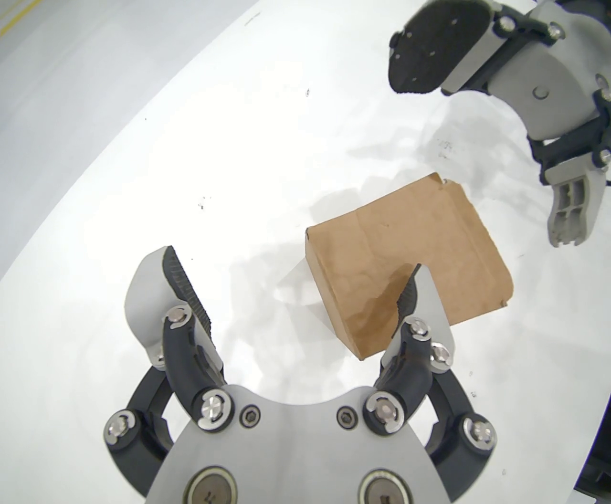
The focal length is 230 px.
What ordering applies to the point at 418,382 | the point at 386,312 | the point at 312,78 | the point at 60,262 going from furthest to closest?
the point at 312,78
the point at 60,262
the point at 386,312
the point at 418,382

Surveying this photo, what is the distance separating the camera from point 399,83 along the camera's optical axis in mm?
130

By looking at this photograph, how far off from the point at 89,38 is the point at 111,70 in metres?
0.379

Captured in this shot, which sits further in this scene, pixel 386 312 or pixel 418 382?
pixel 386 312

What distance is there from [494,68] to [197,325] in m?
0.201

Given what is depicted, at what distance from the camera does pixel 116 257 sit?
0.709 ft

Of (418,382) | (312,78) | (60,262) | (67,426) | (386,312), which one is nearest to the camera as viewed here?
(418,382)

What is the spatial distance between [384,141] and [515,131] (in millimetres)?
168

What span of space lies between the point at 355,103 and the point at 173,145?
0.687 feet

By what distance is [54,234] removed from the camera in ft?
0.722

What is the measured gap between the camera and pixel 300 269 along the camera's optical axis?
0.216m

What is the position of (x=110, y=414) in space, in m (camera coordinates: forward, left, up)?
(0.187, 0.165, -0.138)

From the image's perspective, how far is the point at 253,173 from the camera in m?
0.235

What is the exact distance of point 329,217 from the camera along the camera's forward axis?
0.227 metres

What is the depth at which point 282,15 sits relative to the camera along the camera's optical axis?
28.2 cm

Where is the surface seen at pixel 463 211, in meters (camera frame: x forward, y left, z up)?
(0.125, -0.094, 0.026)

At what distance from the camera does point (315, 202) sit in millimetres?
230

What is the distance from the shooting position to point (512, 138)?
250 mm

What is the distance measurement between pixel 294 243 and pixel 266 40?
26.8cm

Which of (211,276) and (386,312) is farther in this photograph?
(211,276)

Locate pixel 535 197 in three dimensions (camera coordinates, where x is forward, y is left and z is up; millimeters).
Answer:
(234, -264, 67)

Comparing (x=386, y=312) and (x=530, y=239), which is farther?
(x=530, y=239)

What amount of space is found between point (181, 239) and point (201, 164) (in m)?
0.083
